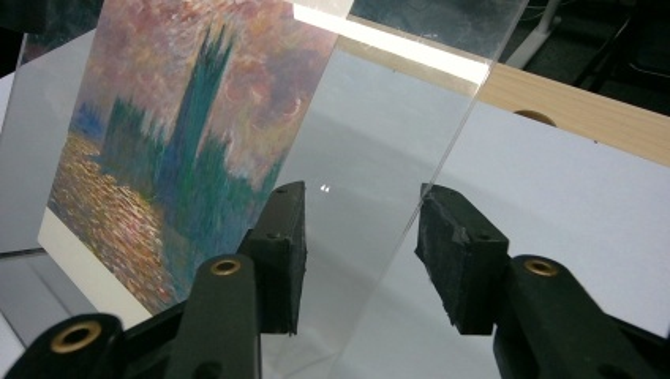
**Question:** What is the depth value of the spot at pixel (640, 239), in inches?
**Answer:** Roughly 9.6 inches

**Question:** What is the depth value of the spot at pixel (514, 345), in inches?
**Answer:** Roughly 2.7 inches

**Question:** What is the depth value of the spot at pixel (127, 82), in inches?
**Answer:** Roughly 6.8 inches

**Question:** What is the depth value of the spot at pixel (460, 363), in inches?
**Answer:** Roughly 8.2 inches

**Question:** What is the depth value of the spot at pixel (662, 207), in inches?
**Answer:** Roughly 10.1 inches

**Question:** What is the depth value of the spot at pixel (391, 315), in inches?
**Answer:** Roughly 9.0 inches

